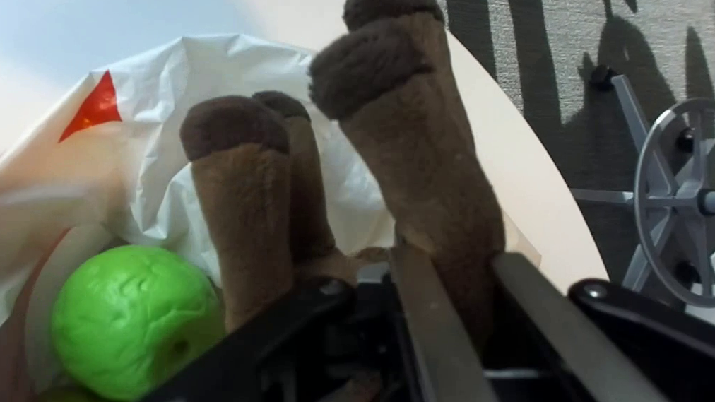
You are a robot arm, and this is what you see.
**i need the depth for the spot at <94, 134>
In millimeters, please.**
275 millimeters

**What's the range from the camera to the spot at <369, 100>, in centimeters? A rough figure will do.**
12 centimeters

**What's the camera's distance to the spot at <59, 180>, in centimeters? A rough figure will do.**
27 centimeters

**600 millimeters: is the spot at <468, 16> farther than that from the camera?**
Yes

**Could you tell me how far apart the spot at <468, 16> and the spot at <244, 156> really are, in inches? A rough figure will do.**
51 inches

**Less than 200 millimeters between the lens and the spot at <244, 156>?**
Yes

